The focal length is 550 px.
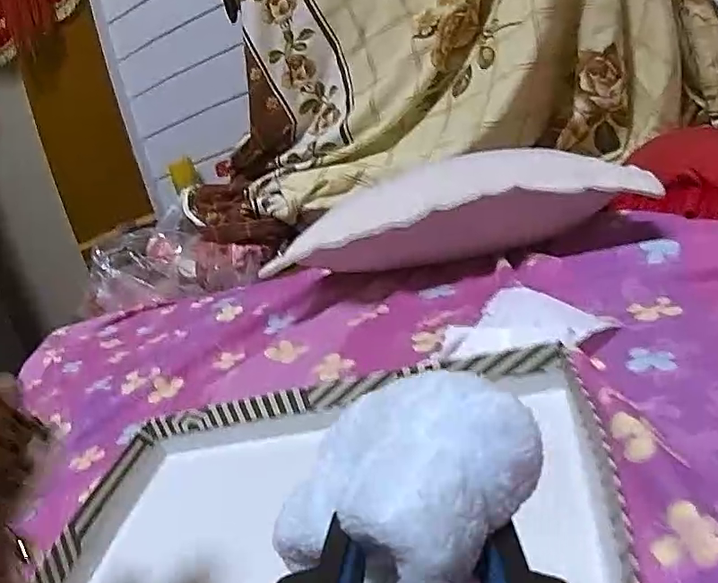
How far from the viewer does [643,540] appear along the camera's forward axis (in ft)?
0.682

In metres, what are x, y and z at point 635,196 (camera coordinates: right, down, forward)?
(0.367, -0.142, 0.671)

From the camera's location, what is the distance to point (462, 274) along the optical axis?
23.95 inches

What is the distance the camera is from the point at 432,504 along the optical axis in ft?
0.344

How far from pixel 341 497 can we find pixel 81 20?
159.2 centimetres

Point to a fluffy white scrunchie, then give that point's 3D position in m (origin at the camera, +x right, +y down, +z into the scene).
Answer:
(429, 466), at (0.015, 0.037, 0.111)

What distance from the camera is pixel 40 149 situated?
147.5 centimetres

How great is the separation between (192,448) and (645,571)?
0.345m

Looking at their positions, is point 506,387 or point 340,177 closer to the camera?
point 506,387

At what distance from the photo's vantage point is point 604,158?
0.901 meters

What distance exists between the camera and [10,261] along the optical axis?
1664mm

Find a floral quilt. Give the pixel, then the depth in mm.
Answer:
[458,0], 886 mm

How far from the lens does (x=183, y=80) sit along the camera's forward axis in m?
1.271

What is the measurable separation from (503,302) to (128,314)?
28.27 inches

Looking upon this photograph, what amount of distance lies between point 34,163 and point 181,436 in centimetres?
150.8

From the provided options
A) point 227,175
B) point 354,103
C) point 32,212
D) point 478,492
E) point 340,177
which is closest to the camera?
point 478,492

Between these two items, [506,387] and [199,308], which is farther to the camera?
[199,308]

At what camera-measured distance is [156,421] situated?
418mm

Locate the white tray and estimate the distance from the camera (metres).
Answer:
(152, 492), 0.377 metres

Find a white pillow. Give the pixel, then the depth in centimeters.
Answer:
(465,206), 53.8 centimeters

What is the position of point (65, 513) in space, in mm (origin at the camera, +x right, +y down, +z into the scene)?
(-254, 174, 390)
